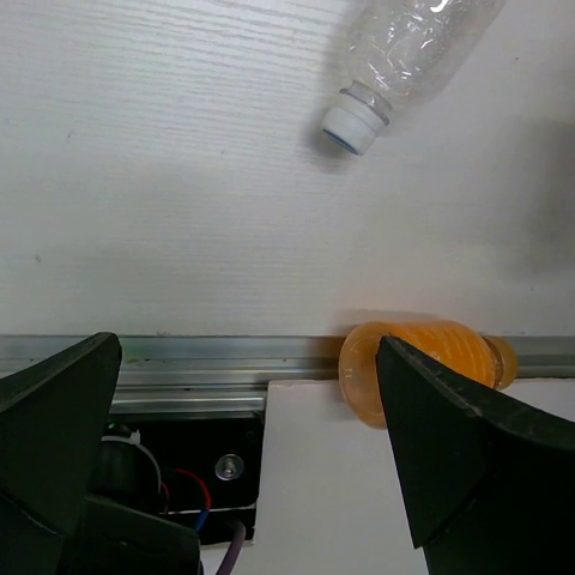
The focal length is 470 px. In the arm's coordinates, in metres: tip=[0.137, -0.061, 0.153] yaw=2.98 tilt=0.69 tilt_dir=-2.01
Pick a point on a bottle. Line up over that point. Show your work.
Bottle: at (409, 44)
Spot straight below the gripper: (203, 266)
Gap right in the picture ≈ 0.103 m
Gap up in the picture ≈ 0.119 m
Picture right, in the arm's axes = (cos(yaw), sin(yaw)) = (cos(2.98), sin(2.98)) = (-0.987, 0.161)
Picture up, in the arm's axes = (-sin(yaw), cos(yaw)) = (-0.161, -0.987)
Move = gap right × picture right + gap up × picture up = 0.103 × (-0.987, 0.161) + 0.119 × (-0.161, -0.987) = (-0.121, -0.101) m
Goal = tip + move = (0.137, -0.061) + (-0.121, -0.101) = (0.016, -0.162) m
Length of the move = √((-0.121)² + (-0.101)²) = 0.158 m
Lined up before moving (within 0.02 m)? 0.158 ≥ 0.02, so no
